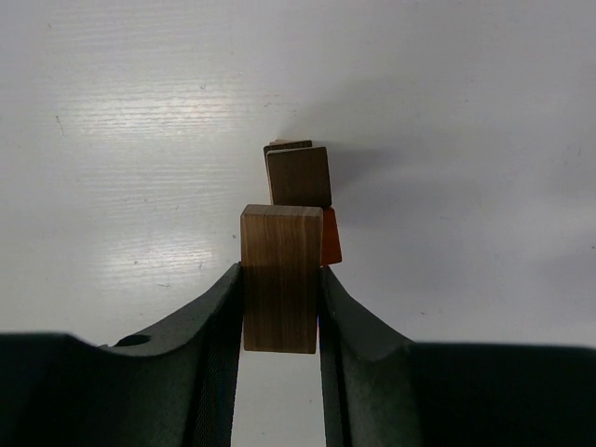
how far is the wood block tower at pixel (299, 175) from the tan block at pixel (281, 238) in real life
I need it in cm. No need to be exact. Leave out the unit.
6

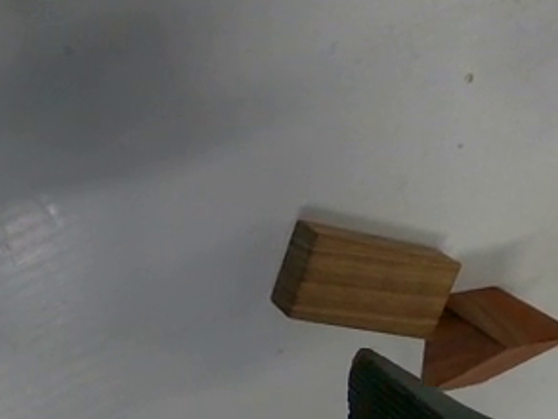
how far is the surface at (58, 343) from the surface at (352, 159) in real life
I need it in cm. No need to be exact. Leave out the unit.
11

